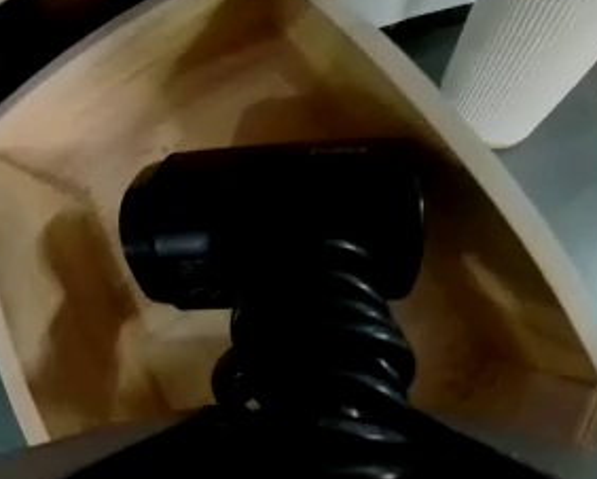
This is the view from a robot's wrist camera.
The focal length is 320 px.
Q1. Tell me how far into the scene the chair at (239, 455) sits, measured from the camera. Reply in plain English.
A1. I can't answer that: there isn't a chair in the photo.

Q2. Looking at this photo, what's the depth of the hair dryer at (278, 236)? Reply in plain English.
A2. The hair dryer at (278, 236) is at a depth of 12.0 centimetres.

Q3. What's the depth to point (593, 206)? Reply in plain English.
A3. The image puts point (593, 206) at a depth of 69.6 centimetres.

